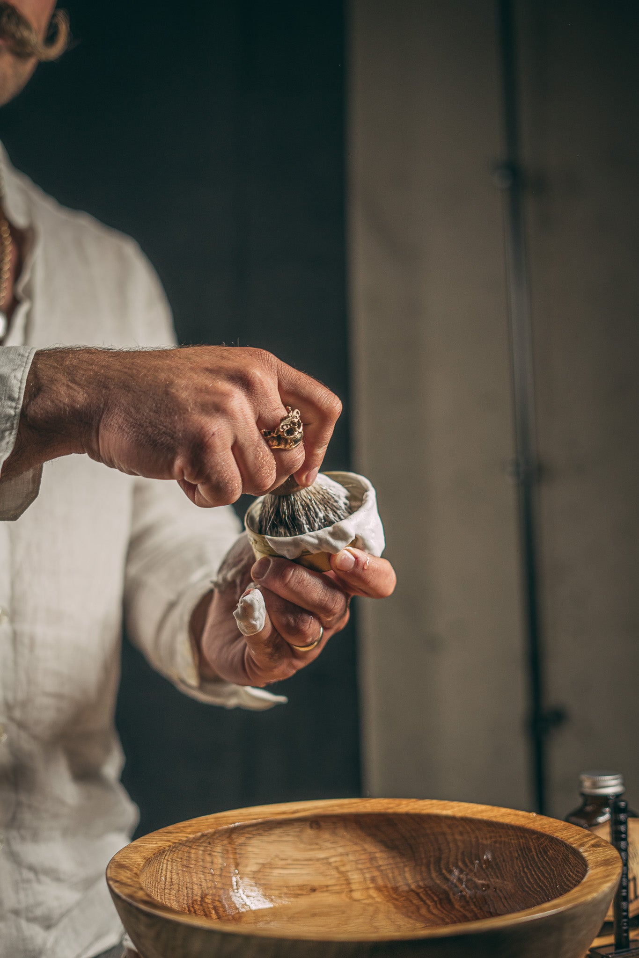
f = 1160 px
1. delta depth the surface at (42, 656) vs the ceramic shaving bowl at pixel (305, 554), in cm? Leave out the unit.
23.7
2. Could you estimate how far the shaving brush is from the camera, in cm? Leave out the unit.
87.1
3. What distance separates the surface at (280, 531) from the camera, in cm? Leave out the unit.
87.5
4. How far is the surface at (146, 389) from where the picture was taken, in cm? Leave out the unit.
77.9
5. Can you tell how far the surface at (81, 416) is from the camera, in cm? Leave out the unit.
79.1
